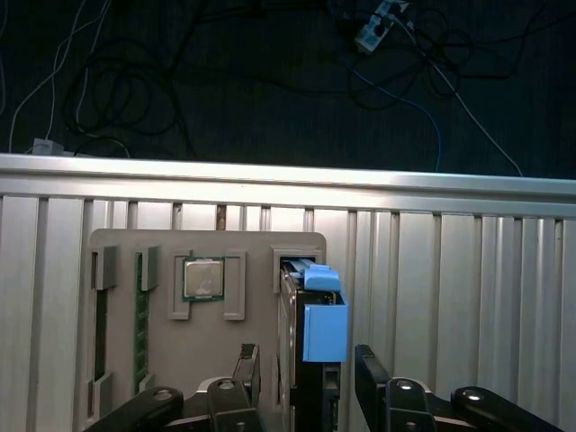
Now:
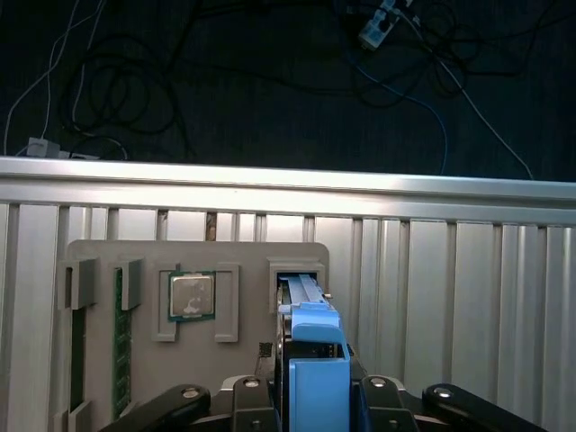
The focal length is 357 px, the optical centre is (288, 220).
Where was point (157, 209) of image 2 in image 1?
[172, 202]
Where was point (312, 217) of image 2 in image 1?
[312, 209]
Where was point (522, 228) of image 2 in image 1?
[500, 219]
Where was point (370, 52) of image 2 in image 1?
[365, 56]
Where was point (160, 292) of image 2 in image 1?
[175, 275]
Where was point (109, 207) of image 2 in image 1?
[129, 200]
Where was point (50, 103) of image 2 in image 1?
[55, 105]
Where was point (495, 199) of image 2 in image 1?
[476, 193]
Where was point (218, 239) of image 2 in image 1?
[227, 229]
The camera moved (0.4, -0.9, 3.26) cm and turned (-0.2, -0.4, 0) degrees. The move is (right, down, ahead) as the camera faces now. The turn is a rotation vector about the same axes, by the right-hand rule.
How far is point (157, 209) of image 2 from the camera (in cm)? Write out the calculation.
Match in image 1: (172, 202)
Lens distortion: small
Without the rotation = (172, 202) rotated by (0.2, 0.4, 0) degrees = (175, 201)
Parallax in x = 175 - 157 = 18 px
Pixels from centre = 175 - 288 = -113 px
Depth = (focal length * move right - pixels from centre * move ahead) / parallax = (357 * 0.4 - (-113) * 3.26) / 18 = (142.8 - (-368.38)) / 18 = 511.18 / 18 = 28.4 cm
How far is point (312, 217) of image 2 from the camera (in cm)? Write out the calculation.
Match in image 1: (312, 209)
Lens distortion: small
Without the rotation = (312, 209) rotated by (0.2, 0.4, 0) degrees = (315, 208)
Parallax in y = 208 - 217 = -9 px, too small to triangulate
Depth by eye ~ 29.5 cm
